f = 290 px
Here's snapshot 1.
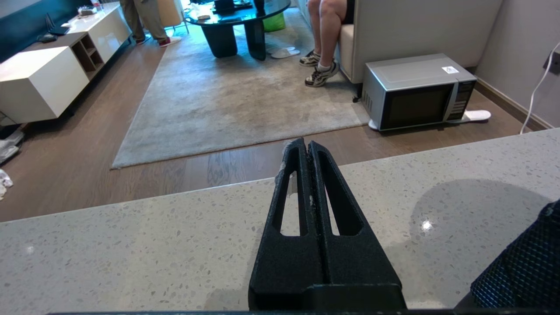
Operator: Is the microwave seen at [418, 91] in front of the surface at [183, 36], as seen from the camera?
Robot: yes
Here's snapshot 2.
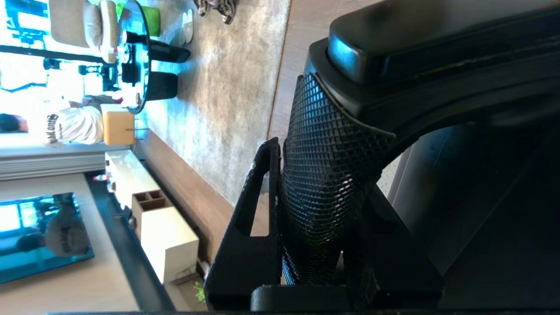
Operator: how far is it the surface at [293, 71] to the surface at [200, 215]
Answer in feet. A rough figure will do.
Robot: 6 feet
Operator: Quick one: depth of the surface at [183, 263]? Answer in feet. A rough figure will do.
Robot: 8 feet
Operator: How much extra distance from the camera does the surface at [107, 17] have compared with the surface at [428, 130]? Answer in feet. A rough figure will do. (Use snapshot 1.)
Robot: 4 feet
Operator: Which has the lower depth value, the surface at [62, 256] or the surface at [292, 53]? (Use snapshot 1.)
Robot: the surface at [62, 256]
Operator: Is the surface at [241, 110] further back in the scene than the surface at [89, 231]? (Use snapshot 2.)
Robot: no
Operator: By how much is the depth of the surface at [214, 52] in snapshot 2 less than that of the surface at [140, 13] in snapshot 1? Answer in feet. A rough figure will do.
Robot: 3 feet
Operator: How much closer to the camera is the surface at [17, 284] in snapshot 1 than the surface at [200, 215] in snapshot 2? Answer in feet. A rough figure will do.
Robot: 8 feet
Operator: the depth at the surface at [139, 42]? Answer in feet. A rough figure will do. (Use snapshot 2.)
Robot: 8 feet
